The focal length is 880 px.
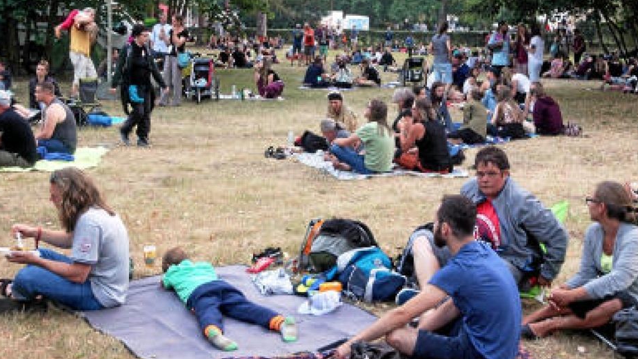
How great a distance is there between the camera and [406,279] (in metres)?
6.27

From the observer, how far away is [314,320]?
582 centimetres

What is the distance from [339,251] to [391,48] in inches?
1818

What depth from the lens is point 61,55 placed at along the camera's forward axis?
75.9 ft

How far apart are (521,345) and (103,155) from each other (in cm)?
789

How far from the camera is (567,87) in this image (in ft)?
85.5

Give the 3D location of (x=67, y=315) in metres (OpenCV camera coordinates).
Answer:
(-1.63, 0.88, 5.79)

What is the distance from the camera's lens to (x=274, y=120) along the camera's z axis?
1635 centimetres

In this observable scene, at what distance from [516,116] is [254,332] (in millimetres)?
9651

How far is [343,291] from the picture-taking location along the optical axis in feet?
20.8

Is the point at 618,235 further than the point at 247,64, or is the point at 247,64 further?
the point at 247,64

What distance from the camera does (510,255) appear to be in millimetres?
5983

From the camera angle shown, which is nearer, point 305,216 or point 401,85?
point 305,216

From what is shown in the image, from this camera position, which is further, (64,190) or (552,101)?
(552,101)

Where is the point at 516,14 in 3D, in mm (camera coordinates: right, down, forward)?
(4950, -4140, 21942)

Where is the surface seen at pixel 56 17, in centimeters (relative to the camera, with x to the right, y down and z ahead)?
(-664, -411, 2257)

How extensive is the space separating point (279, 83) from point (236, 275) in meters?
14.2

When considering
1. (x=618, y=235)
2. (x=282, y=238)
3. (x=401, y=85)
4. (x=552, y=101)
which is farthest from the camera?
(x=401, y=85)

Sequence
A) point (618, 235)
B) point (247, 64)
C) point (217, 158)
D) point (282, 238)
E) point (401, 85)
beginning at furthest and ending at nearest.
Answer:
point (247, 64)
point (401, 85)
point (217, 158)
point (282, 238)
point (618, 235)

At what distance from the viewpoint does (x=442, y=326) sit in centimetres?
497

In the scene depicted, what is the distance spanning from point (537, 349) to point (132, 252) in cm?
353

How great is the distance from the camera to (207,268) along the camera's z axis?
20.8 ft

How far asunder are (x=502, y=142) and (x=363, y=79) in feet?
37.5
